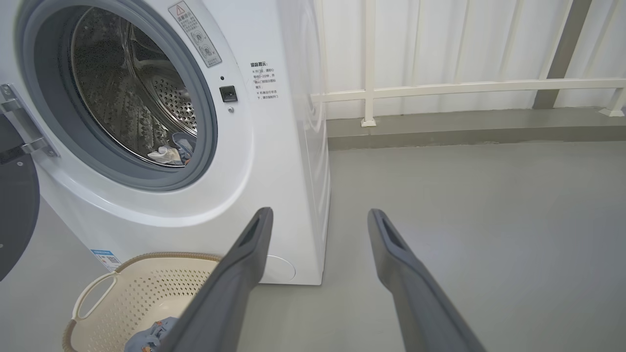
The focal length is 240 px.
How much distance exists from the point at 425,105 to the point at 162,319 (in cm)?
117.5

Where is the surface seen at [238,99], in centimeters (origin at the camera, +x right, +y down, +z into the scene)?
(-9.9, -10.3, 32.4)

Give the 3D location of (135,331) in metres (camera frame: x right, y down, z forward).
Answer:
(-0.370, 0.328, 0.482)

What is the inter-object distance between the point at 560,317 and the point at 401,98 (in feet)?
2.880

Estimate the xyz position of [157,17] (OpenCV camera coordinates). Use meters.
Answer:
(-0.187, -0.190, 0.280)

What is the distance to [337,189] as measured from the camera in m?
0.825

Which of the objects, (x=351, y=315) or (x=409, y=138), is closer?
(x=351, y=315)

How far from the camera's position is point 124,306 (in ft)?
1.569

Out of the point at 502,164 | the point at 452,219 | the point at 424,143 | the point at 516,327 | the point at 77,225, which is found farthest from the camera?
the point at 424,143

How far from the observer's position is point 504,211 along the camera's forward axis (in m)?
0.654

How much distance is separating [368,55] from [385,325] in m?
0.858

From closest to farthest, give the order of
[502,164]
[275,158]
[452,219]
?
[275,158] → [452,219] → [502,164]

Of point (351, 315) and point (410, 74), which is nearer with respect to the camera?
point (351, 315)

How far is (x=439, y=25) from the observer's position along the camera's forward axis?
0.878 metres

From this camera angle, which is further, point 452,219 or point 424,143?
point 424,143

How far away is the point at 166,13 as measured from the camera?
0.276 m

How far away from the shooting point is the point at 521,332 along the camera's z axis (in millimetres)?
402

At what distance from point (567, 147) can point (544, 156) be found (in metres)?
0.135

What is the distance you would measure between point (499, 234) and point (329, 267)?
0.435 meters

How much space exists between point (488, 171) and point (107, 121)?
108.0cm

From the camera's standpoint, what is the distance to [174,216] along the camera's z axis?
0.464 meters

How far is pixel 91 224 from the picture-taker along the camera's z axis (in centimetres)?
48.5

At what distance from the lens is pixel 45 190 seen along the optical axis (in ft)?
1.458
